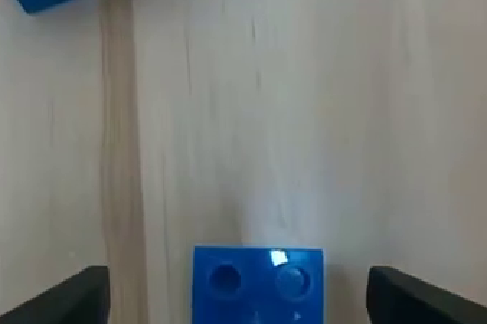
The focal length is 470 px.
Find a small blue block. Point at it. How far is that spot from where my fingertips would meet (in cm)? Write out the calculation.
Where the fingertips would meet: at (242, 284), depth ≈ 11.0 cm
Small blue block: at (257, 284), depth ≈ 10.9 cm
Ahead = object depth - fingertip depth = 10.9 - 11.0 = -0.1 cm
Right of the fingertips ≈ 0.3 cm
Down from the fingertips ≈ 0.0 cm
Straight-line distance = sqrt(ahead^2 + right^2 + down^2) = sqrt((-0.1)^2 + 0.3^2 + 0.0^2) = 0.3 cm
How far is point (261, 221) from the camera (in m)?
0.132
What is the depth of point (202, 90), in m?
0.136
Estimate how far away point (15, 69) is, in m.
0.137
